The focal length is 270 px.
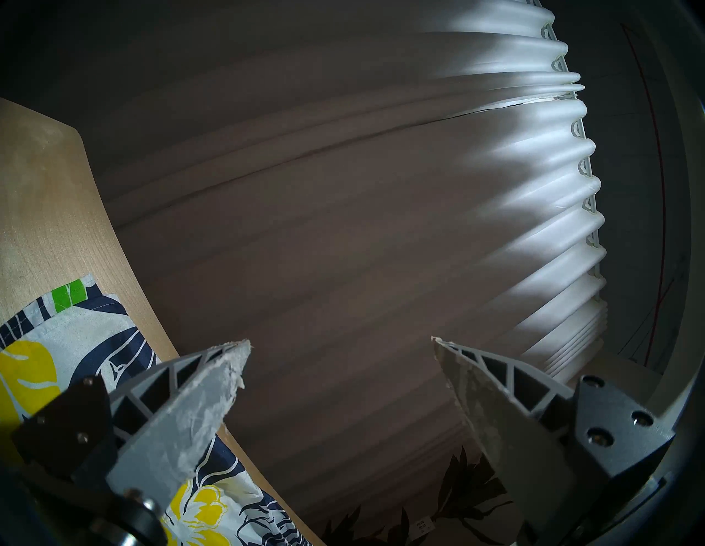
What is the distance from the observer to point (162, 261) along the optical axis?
774mm

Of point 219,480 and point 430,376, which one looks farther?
point 430,376

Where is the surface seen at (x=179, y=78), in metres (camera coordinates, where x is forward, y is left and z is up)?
(0.670, 0.491, 0.566)

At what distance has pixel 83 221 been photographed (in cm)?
25.1

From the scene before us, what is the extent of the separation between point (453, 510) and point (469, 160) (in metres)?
1.58

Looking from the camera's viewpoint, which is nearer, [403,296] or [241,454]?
[241,454]

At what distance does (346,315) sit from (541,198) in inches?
45.26

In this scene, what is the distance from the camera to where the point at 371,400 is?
108.5 cm

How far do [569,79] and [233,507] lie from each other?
81.13 inches

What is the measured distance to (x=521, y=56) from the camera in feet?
3.44

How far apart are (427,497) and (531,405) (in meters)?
1.66

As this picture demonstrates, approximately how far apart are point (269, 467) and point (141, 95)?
4.559 feet

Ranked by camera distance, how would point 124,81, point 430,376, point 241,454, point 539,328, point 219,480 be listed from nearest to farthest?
point 219,480 → point 241,454 → point 124,81 → point 430,376 → point 539,328

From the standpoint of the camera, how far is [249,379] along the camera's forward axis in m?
0.93

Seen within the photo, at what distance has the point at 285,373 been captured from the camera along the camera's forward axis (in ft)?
3.16

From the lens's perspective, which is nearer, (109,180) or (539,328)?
(109,180)

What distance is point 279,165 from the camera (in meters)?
0.83

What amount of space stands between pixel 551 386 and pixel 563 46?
6.678 ft

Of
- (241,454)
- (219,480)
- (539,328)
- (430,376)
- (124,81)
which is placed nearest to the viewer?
(219,480)

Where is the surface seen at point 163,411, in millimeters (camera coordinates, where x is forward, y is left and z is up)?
(57, 44, -34)

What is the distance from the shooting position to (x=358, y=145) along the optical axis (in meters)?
0.90

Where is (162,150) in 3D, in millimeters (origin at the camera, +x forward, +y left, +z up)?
(703, 536, 350)

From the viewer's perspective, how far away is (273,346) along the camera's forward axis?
3.058ft
